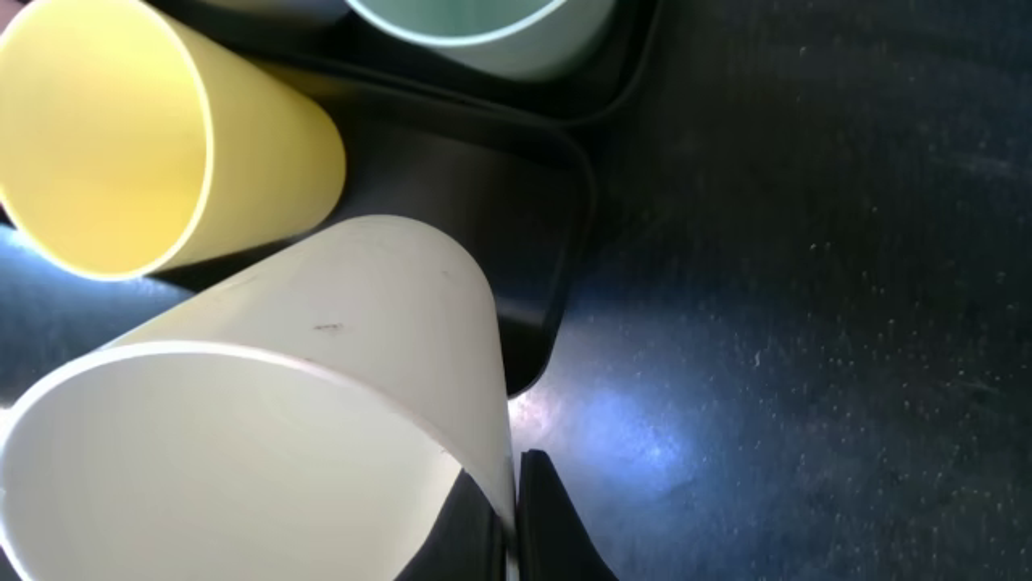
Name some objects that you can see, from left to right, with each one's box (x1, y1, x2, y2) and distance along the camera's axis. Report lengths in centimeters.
1. yellow plastic cup: [0, 0, 345, 281]; 16.1 cm
2. black plastic tray: [152, 0, 664, 126]; 18.0 cm
3. black plastic tray: [160, 60, 597, 395]; 19.1 cm

